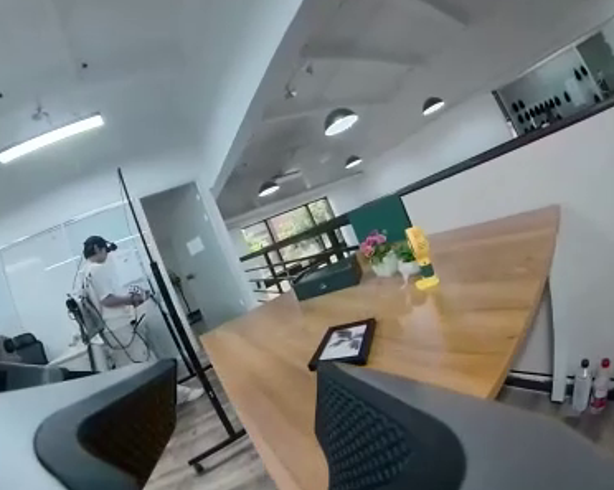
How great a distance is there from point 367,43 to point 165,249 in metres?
5.054

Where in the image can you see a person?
[106, 296]

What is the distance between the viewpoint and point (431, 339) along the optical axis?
1.364 ft

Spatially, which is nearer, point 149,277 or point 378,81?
point 149,277

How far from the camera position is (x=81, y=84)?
185.4 cm

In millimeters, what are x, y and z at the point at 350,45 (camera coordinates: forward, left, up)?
(3603, -891, 3305)

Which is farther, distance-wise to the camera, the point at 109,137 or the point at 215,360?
the point at 109,137

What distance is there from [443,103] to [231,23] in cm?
501.3

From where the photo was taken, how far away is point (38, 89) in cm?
149.9

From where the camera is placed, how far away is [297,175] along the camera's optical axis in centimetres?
653.9

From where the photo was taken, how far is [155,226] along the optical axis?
3617 millimetres

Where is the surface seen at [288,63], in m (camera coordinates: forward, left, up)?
(1.603, 0.081, 1.332)

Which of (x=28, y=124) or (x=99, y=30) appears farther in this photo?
(x=28, y=124)

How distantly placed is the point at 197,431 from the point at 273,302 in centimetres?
132.4

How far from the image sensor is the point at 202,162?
3.567 m

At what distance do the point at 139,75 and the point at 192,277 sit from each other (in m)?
3.234

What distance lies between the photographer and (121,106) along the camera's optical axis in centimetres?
248.3

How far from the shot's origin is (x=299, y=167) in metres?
6.605
